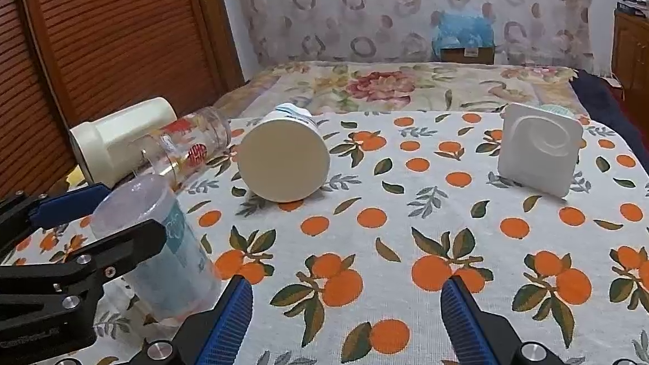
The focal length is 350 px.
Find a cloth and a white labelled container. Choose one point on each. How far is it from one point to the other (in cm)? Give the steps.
Cloth: at (318, 88), depth ≈ 126.8 cm
White labelled container: at (284, 157), depth ≈ 25.9 cm
Gap in the image plane ≈ 37.8 cm
Depth gap = 126.8 − 25.9 = 100.9 cm
Distance = √(gap in the image plane² + depth gap²) = √(37.8² + 100.9²) = 107.7 cm
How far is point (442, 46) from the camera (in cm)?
174.3
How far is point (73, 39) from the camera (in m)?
0.678
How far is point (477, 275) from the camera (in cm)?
19.2
